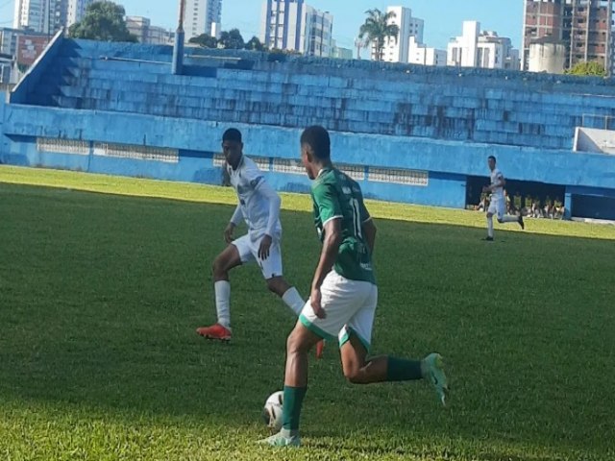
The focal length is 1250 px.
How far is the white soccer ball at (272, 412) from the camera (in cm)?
720.7
